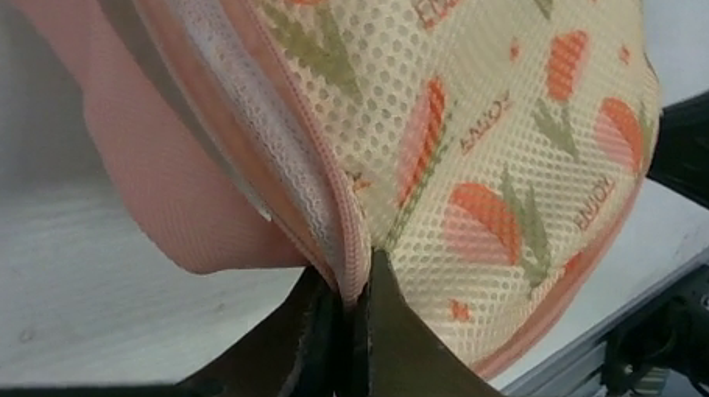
In image terms, is the laundry bag @ column 479, row 7 left of the end effector?

no

How far should the end effector advance along its axis to be level with the laundry bag @ column 479, row 7 (cm)? Use a full sentence.

The fingertips would come level with the laundry bag @ column 479, row 7 after a forward move of 5.1 centimetres.

